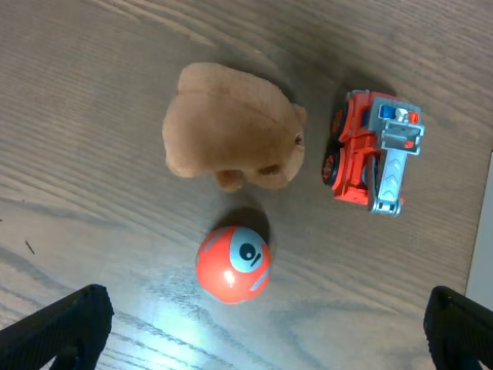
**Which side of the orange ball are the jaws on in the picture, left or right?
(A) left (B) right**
(B) right

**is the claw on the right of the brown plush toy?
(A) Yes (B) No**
(A) Yes

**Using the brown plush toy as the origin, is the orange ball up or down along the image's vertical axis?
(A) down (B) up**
(A) down

